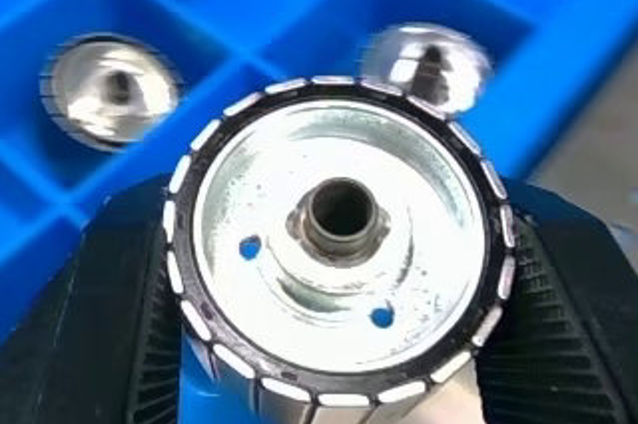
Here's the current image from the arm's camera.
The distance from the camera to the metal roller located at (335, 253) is 8 centimetres.
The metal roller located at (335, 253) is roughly 4 centimetres across.
